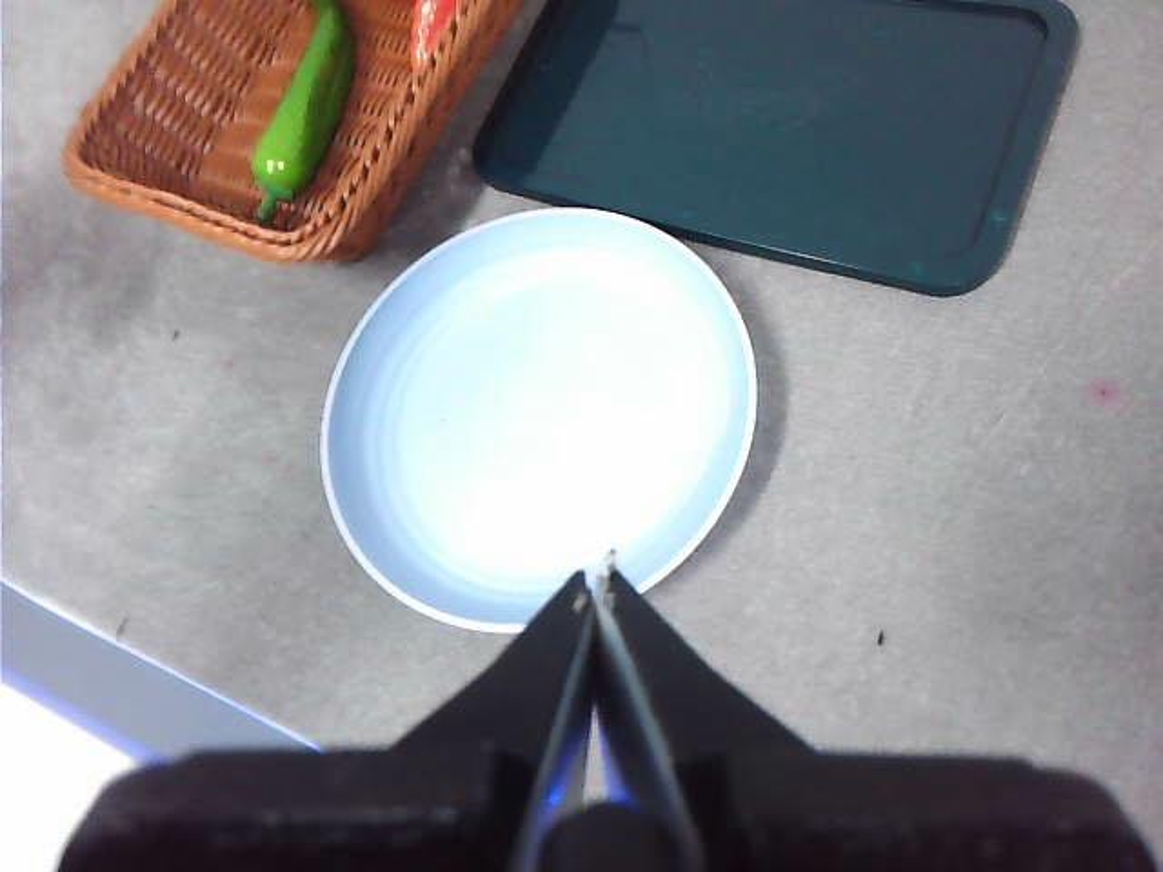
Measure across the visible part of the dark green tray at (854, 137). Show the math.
Actual size ≈ 27.1 cm
Edges: (477, 147), (1040, 147)
Size in the image = 1040 - 477 = 563 px
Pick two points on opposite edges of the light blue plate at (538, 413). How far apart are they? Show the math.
Actual size ≈ 19.6 cm
Edges: (326, 482), (749, 348)
Size in the image = √((749 - 326)² + (482 - 348)²) = 444 px
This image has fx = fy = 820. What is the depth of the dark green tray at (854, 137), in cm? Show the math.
Depth = focal length × actual size / size in the image = 820 × 27.1 / 563 = 39.5 cm
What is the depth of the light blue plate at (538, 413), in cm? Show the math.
Depth = focal length × actual size / size in the image = 820 × 19.6 / 444 = 36.2 cm
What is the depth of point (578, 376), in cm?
38.2
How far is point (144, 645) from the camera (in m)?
0.390
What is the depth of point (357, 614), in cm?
37.0
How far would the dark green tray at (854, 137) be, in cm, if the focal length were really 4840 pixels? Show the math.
Depth = focal length × actual size / size in the image = 4840 × 27.1 / 563 = 233.0 cm
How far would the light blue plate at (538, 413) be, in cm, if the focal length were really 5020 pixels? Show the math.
Depth = focal length × actual size / size in the image = 5020 × 19.6 / 444 = 221.6 cm
